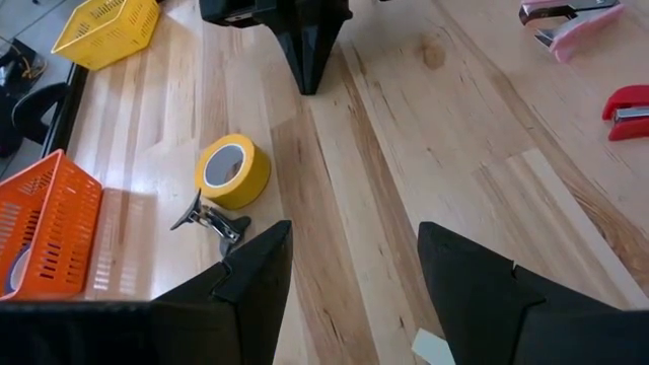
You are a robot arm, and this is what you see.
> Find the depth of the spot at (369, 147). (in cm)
Close to 25.3cm.
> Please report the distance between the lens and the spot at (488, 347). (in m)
0.069m, roughly.
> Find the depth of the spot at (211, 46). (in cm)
Its depth is about 42.0cm.
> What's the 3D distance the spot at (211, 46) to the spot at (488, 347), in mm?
The distance is about 450mm.
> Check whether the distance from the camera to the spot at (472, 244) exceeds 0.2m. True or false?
false
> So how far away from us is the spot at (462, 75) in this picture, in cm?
The depth is 24.6cm.
